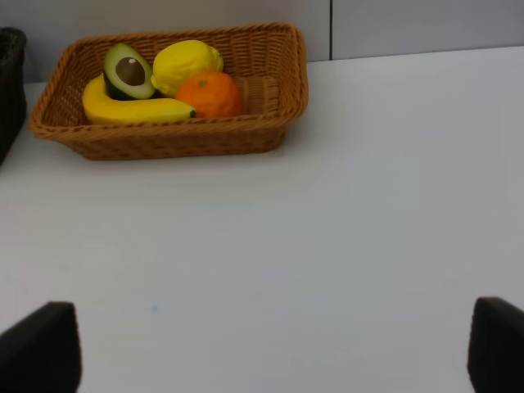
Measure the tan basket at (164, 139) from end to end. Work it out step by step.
True size ≈ 30.0 cm
Edge pixels: (36, 102), (308, 85)
Size in the image = √((308 − 36)² + (102 − 85)²) = 273 px
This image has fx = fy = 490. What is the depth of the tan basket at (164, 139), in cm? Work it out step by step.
Depth = focal length × true size ÷ size in the image = 490 × 30.0 ÷ 273 = 53.8 cm
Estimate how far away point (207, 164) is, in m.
0.562
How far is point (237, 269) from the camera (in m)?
0.458
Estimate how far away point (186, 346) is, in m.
0.411
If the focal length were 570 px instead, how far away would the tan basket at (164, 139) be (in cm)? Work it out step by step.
Depth = focal length × true size ÷ size in the image = 570 × 30.0 ÷ 273 = 62.6 cm
